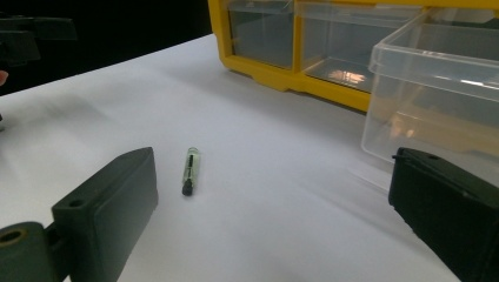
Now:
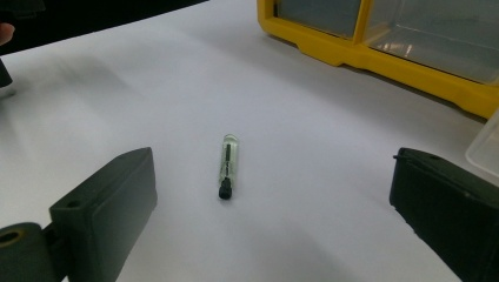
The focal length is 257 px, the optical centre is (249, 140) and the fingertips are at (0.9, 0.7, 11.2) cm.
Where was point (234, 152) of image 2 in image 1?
[196, 160]
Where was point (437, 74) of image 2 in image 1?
[356, 93]
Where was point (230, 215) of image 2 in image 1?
[191, 208]
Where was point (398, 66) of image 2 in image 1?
[329, 88]
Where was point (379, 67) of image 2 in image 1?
[315, 90]
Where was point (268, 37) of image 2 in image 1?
[229, 71]
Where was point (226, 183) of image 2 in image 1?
[188, 183]
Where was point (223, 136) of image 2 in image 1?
[187, 150]
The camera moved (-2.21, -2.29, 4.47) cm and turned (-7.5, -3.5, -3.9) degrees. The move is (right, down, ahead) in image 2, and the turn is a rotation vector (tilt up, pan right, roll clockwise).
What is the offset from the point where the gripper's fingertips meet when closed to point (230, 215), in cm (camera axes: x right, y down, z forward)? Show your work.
In image 1: (191, 208)
Lens distortion: small
Without the rotation = (191, 208) rotated by (7.5, 3.5, 3.9) degrees = (205, 169)
Parallax in y = 169 − 215 = -46 px
Pixels from centre = 169 − 140 = 29 px
Depth = (focal length × move down − pixels from centre × move ahead) ÷ parallax = (257 × (-2.29) − 29 × 4.47) ÷ (-46) = (-588.53 − 129.63) ÷ (-46) = -718.16 ÷ (-46) = 15.6 cm
Right of the camera = (x − centre x) × depth ÷ focal length = (230 − 249) × 15.6 ÷ 257 = -1.2 cm
Down from the camera = (y − centre y) × depth ÷ focal length = (215 − 140) × 15.6 ÷ 257 = 4.6 cm
Offset = (right, down, depth) − fingertips = (-1.2, 4.6, 15.6) − (0.9, 0.7, 11.2) = (-2.1, 3.9, 4.4) cm
Would the fingertips close on that exact spot? no
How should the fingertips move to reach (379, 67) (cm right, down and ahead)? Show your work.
In image 1: (315, 90)
Lens distortion: small
Without the rotation = (315, 90) rotated by (7.5, 3.5, 3.9) degrees = (339, 58)
Parallax in x = 339 − 379 = -40 px
Pixels from centre = 339 − 249 = 90 px
Depth = (focal length × move right − pixels from centre × move ahead) ÷ parallax = (257 × (-2.21) − 90 × 4.47) ÷ (-40) = (-567.97 − 402.3) ÷ (-40) = -970.27 ÷ (-40) = 24.3 cm
Right of the camera ≈ 12.5 cm
Down from the camera ≈ -7.0 cm
Offset = (right, down, depth) − fingertips = (12.5, -7.0, 24.3) − (0.9, 0.7, 11.2) = (11.6, -7.7, 13.1) cm
Would the fingertips close on that exact spot? no
